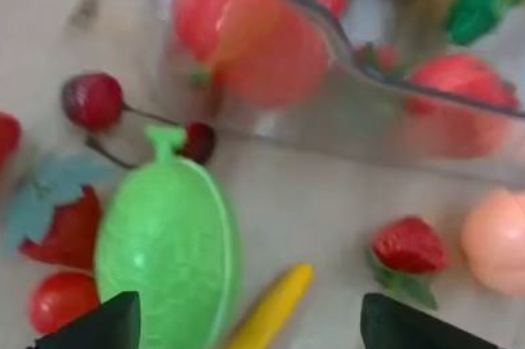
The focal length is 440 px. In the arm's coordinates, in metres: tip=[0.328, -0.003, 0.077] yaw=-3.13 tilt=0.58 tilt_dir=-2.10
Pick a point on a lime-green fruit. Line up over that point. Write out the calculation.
Lime-green fruit: at (169, 251)
Where the gripper would land: (213, 307)
Gap right in the image: about -0.015 m
Gap up in the image: about 0.018 m
Image right, in the arm's axes = (cos(yaw), sin(yaw)) = (cos(-3.13), sin(-3.13)) = (-1.000, -0.012)
Image up, in the arm's axes = (-sin(yaw), cos(yaw)) = (0.012, -1.000)
Move = gap right * image right + gap up * image up = -0.015 * (-1.000, -0.012) + 0.018 * (0.012, -1.000) = (0.015, -0.018) m
New position = tip + move = (0.328, -0.003) + (0.015, -0.018) = (0.343, -0.021) m
Distance to move = sqrt(0.015^2 + (-0.018)^2) = 0.023 m
Lined up already (within 0.02 m)? 0.023 >= 0.02, so no
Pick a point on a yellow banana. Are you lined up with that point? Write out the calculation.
Yellow banana: at (259, 324)
Where the gripper would land: (213, 307)
Gap right in the image: about 0.031 m
Gap up in the image: about -0.007 m
Image right, in the arm's axes = (cos(yaw), sin(yaw)) = (cos(-3.13), sin(-3.13)) = (-1.000, -0.012)
Image up, in the arm's axes = (-sin(yaw), cos(yaw)) = (0.012, -1.000)
Move = gap right * image right + gap up * image up = 0.031 * (-1.000, -0.012) + (-0.007) * (0.012, -1.000) = (-0.031, 0.007) m
New position = tip + move = (0.328, -0.003) + (-0.031, 0.007) = (0.297, 0.004) m
Distance to move = sqrt((-0.031)^2 + 0.007^2) = 0.032 m
Lined up (within 0.02 m)? 0.032 >= 0.02, so no
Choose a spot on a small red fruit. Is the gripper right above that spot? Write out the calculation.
Small red fruit: at (60, 301)
Where the gripper would land: (213, 307)
Gap right in the image: about -0.047 m
Gap up in the image: about 0.003 m
Image right, in the arm's axes = (cos(yaw), sin(yaw)) = (cos(-3.13), sin(-3.13)) = (-1.000, -0.012)
Image up, in the arm's axes = (-sin(yaw), cos(yaw)) = (0.012, -1.000)
Move = gap right * image right + gap up * image up = -0.047 * (-1.000, -0.012) + 0.003 * (0.012, -1.000) = (0.047, -0.002) m
New position = tip + move = (0.328, -0.003) + (0.047, -0.002) = (0.375, -0.005) m
Distance to move = sqrt(0.047^2 + (-0.002)^2) = 0.047 m
Lined up (within 0.02 m)? 0.047 >= 0.02, so no
